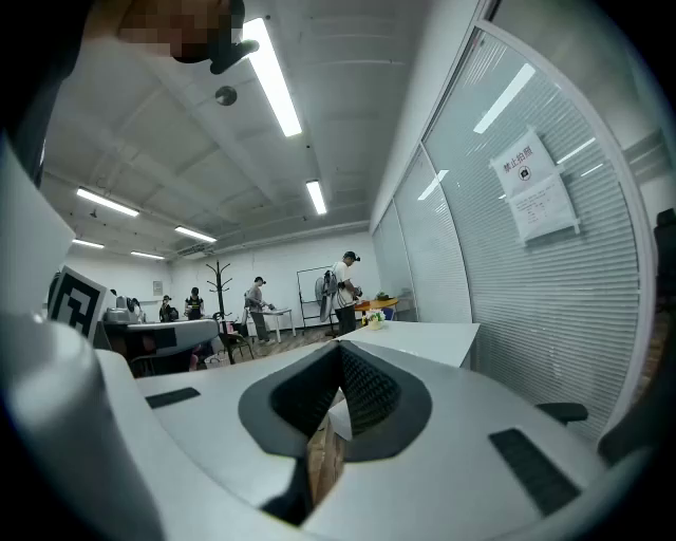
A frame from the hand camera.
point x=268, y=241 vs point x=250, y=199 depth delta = 75 cm
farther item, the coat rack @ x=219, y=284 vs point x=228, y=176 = Point x=228, y=176
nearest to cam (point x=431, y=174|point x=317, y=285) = Point x=431, y=174
